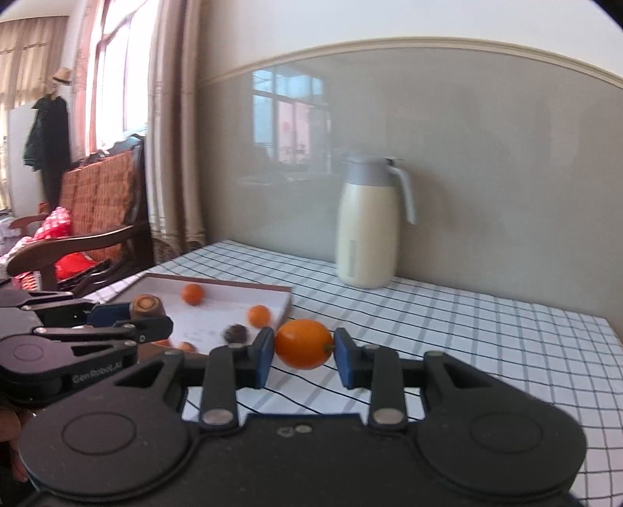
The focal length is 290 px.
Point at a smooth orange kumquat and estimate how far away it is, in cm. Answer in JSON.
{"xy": [303, 343], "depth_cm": 13.3}
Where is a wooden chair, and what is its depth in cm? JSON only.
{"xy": [89, 218], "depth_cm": 121.4}
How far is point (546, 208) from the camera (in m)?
0.448
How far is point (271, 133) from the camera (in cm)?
74.5
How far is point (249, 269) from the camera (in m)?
0.720
